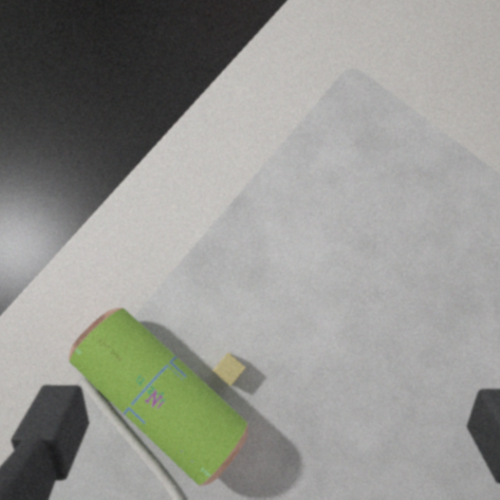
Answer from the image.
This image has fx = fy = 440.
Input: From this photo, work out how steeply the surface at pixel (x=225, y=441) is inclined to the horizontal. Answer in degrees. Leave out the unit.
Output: 23
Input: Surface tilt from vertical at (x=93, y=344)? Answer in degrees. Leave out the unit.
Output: 85
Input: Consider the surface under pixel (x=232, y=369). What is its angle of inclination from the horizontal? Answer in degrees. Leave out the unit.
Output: 0
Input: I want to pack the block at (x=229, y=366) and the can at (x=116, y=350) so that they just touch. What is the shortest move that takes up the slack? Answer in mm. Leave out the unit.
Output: 11
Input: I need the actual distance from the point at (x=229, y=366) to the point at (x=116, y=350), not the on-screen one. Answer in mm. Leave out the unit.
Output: 87
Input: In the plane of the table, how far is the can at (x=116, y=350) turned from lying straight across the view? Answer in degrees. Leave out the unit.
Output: 42
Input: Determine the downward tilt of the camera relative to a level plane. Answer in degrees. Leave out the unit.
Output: 77
